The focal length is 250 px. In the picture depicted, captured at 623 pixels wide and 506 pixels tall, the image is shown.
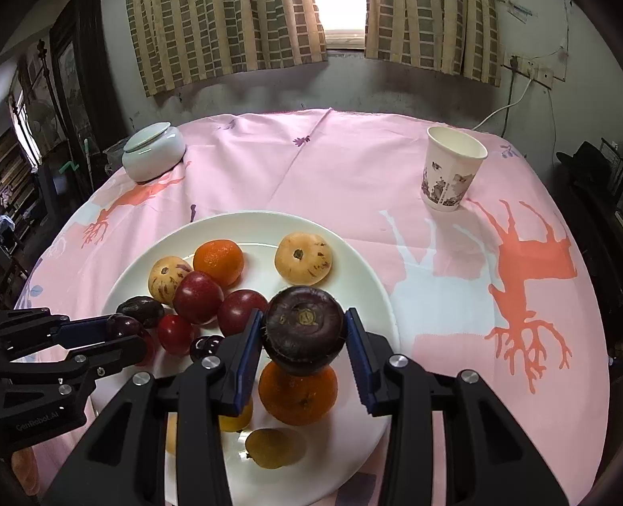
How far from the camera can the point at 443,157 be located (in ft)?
0.685

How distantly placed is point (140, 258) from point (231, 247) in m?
0.105

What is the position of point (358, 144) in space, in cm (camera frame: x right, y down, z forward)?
(7.5, -17.3, 36.2)

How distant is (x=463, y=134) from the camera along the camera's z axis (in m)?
0.224

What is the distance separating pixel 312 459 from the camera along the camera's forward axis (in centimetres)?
11.1

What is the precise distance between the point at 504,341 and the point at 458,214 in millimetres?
154

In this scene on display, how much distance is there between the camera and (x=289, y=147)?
0.373 m

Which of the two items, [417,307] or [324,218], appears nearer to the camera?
[417,307]

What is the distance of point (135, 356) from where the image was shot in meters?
0.111

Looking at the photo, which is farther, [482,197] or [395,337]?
[482,197]

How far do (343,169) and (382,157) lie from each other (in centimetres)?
6.6

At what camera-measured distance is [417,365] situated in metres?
0.074

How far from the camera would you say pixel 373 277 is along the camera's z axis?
172 millimetres

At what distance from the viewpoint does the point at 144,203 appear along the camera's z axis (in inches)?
12.53

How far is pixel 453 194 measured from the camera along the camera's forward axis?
0.766 ft

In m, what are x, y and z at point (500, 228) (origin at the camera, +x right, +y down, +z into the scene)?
(0.218, -0.028, 0.220)

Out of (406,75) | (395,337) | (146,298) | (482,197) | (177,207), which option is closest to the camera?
(395,337)

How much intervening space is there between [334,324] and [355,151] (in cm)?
31.2

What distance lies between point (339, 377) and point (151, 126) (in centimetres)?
51.8

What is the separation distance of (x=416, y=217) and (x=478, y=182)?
138 mm

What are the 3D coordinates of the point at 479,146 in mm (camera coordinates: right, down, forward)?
(189, -119, 208)

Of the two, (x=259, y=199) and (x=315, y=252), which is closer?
(x=315, y=252)

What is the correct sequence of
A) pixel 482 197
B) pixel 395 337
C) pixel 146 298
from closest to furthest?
1. pixel 395 337
2. pixel 146 298
3. pixel 482 197
